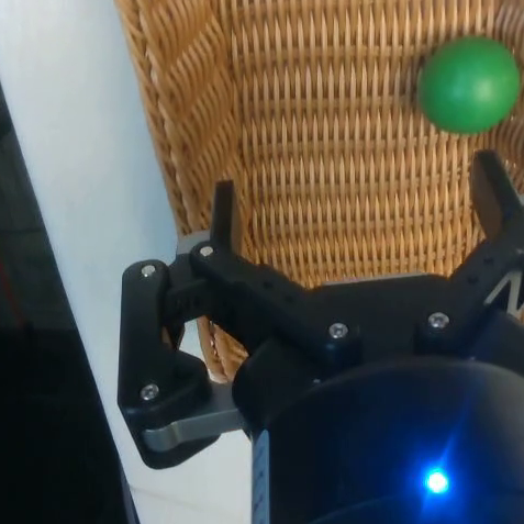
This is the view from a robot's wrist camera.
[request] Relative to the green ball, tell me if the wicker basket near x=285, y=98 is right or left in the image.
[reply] left
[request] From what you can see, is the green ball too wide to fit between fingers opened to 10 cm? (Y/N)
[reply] N
